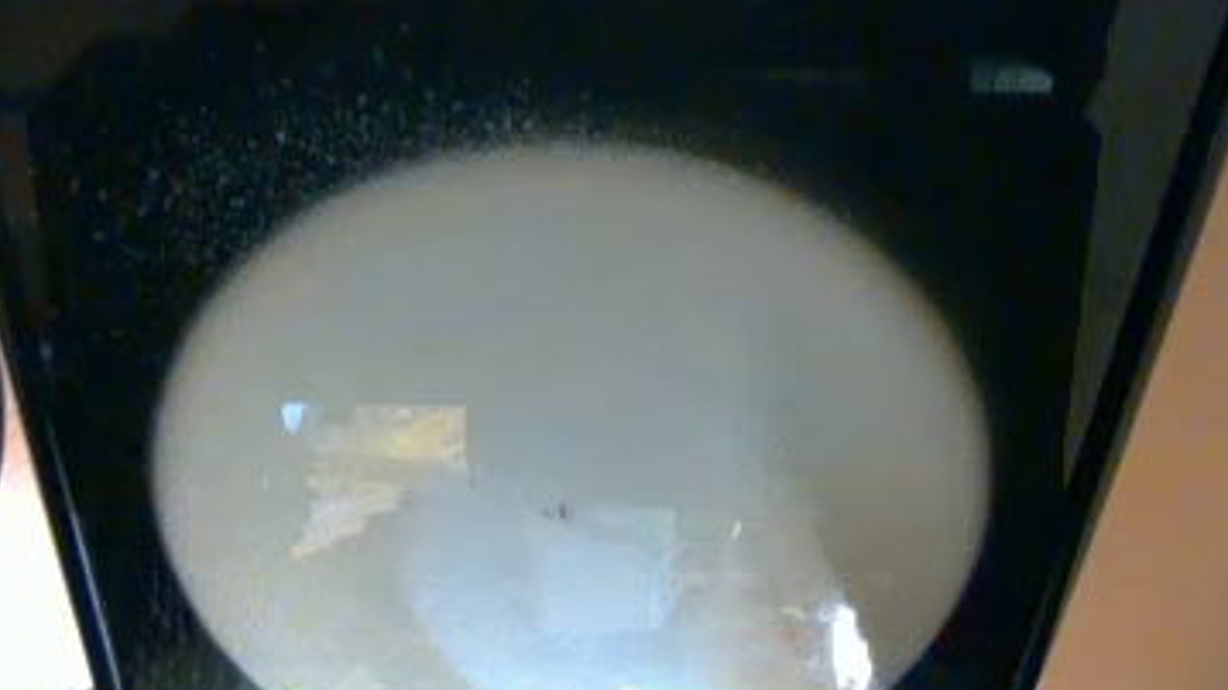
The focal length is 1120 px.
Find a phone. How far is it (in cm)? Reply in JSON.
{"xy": [588, 115], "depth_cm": 6.4}
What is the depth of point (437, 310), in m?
0.070
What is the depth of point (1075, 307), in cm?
6.9
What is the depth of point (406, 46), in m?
0.062
